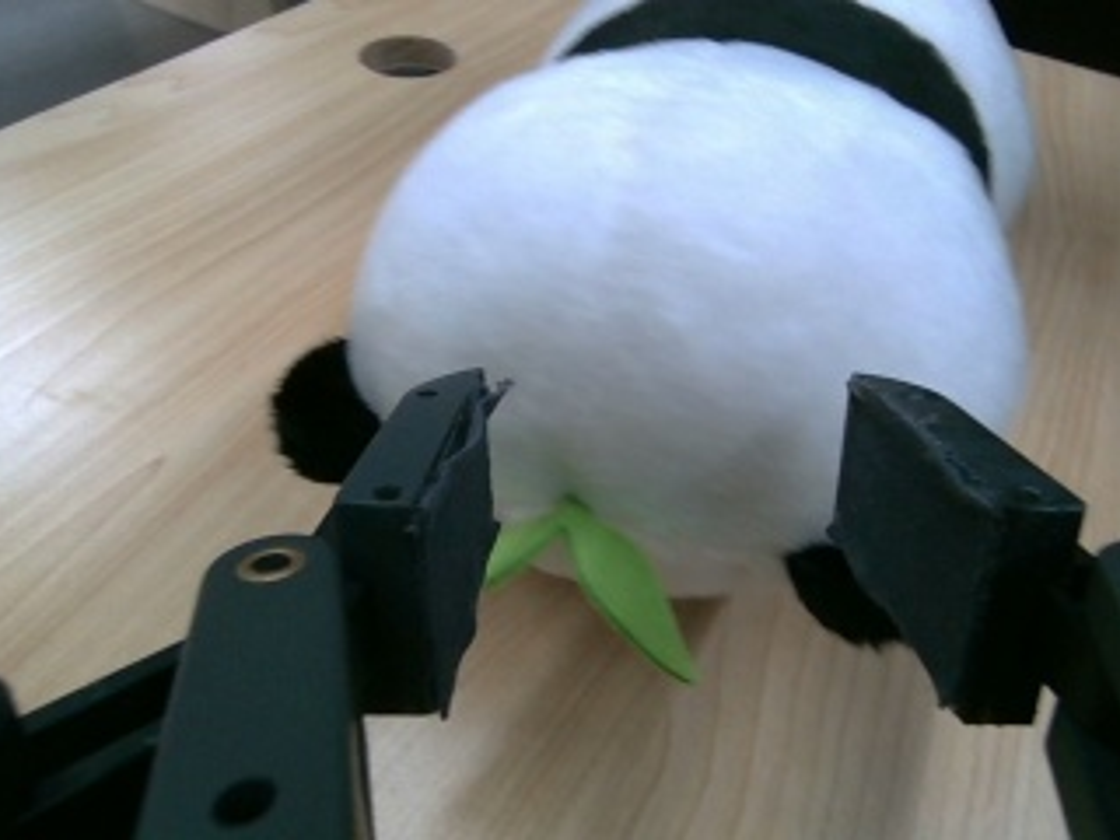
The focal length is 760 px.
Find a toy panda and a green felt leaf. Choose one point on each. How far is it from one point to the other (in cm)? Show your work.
Toy panda: pixel (691, 229), depth ≈ 13.4 cm
Green felt leaf: pixel (614, 568), depth ≈ 15.2 cm
Offset across the image ≈ 6.4 cm
Depth offset = 15.2 - 13.4 = 1.8 cm
Straight-line distance = √(offset across the image² + depth offset²) = √(6.4² + 1.8²) = 6.6 cm
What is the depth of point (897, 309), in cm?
13.7
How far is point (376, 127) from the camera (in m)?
0.340
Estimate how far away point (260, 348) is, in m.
0.242
